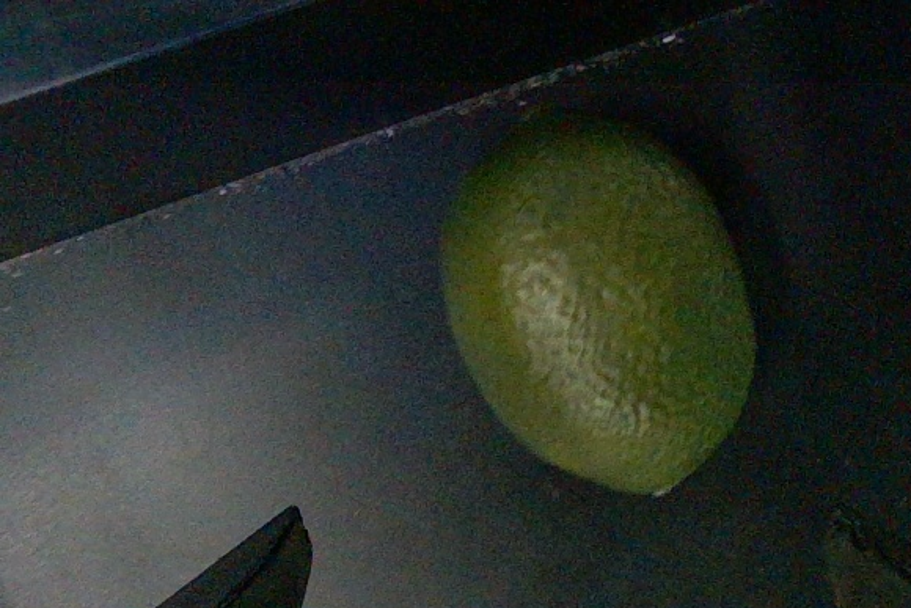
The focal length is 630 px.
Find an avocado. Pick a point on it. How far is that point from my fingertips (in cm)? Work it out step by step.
Where the fingertips would meet: pixel (552, 525), depth ≈ 10.0 cm
Avocado: pixel (597, 307), depth ≈ 11.4 cm
Forward = object depth - fingertip depth = 11.4 - 10.0 = 1.4 cm
Right of the fingertips ≈ 0.9 cm
Down from the fingertips ≈ -3.7 cm
Straight-line distance = √(forward² + right² + down²) = √(1.4² + 0.9² + (-3.7)²) = 4.1 cm
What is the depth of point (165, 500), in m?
0.165
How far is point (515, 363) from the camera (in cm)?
12.4
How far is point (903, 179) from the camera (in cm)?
16.8
